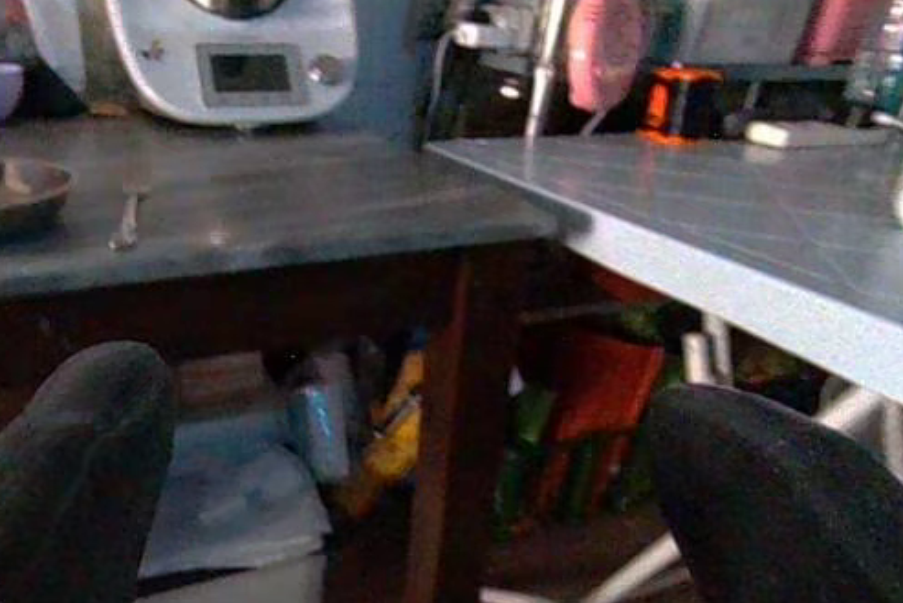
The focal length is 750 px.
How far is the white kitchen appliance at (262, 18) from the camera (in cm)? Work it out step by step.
Real size ≈ 28.5 cm
Edges: (108, 18), (354, 18)
Size in pixels = 354 - 108 = 246 px
Depth = focal length · real size / size in pixels = 750 · 28.5 / 246 = 86.9 cm
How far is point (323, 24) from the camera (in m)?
0.891
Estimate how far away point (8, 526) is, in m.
0.063
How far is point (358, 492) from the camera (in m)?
1.094
